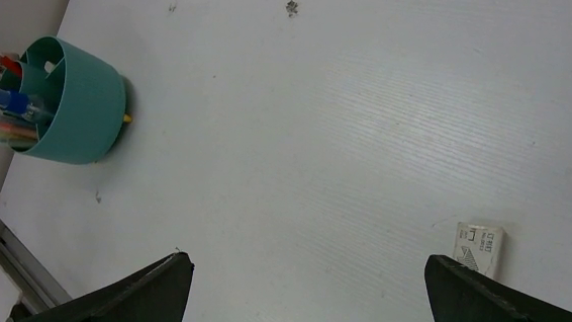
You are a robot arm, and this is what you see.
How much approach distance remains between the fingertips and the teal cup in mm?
320 mm.
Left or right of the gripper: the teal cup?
Left.
